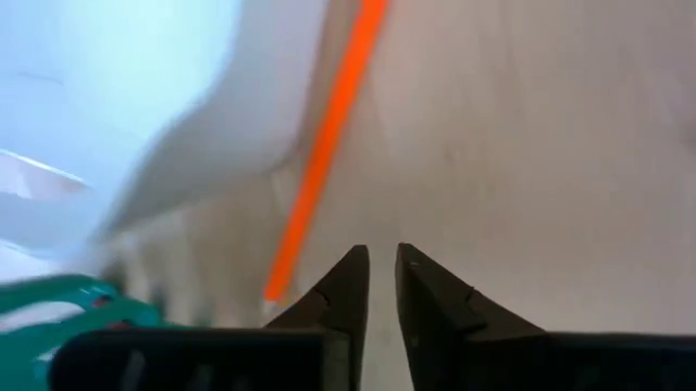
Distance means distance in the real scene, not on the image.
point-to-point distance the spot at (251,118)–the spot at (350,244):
6 centimeters
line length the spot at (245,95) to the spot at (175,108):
3 centimeters
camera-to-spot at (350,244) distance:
14 centimeters
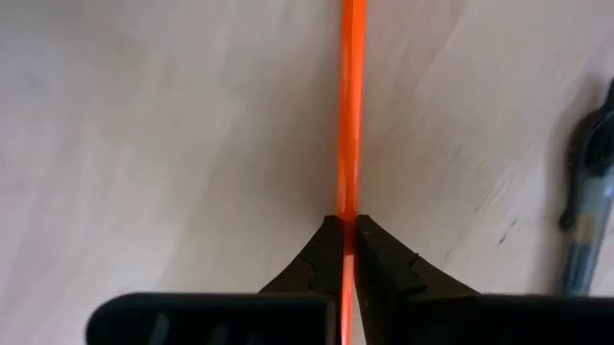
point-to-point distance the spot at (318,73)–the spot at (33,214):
11 centimeters
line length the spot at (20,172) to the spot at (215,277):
7 centimeters
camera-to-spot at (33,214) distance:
11 centimeters
